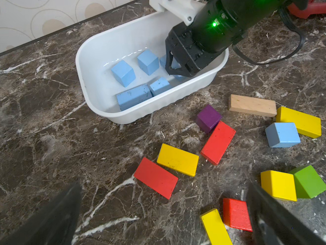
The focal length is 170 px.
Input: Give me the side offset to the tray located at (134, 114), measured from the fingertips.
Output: Should be 4.6 centimeters to the left.
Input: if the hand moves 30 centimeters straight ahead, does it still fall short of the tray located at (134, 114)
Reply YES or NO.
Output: NO
